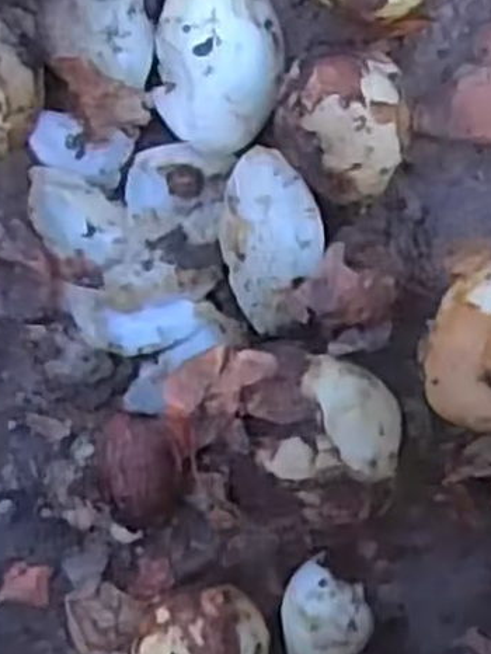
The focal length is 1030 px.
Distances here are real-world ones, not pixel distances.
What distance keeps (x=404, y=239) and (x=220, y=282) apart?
0.080 m

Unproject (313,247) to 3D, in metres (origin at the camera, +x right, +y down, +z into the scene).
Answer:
(0.028, -0.032, 0.417)

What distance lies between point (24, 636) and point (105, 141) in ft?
0.762

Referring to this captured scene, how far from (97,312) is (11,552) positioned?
126mm

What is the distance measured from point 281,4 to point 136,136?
8.2cm

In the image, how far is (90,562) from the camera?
48.0 cm

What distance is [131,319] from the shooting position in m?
0.453

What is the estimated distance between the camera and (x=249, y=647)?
43.0 centimetres

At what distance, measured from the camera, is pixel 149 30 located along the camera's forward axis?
1.419 feet

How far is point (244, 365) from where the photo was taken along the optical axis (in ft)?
1.293

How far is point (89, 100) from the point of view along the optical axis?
432 mm

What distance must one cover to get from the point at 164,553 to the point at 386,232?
176mm

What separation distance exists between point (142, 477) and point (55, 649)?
0.337ft

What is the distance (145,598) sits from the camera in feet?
1.558

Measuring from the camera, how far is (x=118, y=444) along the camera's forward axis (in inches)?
17.68

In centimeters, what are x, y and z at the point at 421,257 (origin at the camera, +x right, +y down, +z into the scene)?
(7.3, -2.9, 42.5)

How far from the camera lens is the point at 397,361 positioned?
1.398ft

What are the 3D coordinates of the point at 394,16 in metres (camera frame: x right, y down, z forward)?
(0.057, -0.118, 0.386)
